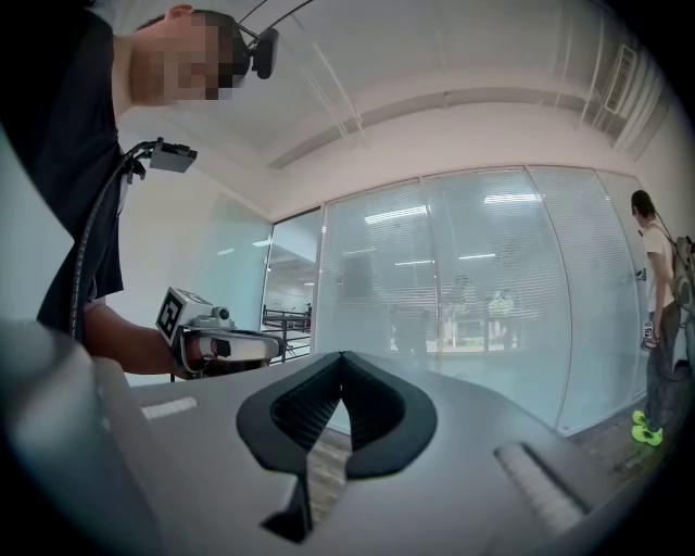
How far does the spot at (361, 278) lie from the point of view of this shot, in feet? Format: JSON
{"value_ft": 4.7}
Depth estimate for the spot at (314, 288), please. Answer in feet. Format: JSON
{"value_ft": 5.2}
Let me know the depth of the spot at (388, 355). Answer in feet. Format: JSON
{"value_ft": 3.8}
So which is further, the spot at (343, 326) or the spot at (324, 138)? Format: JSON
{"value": "spot at (324, 138)"}
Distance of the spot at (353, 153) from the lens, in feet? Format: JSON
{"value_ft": 6.2}
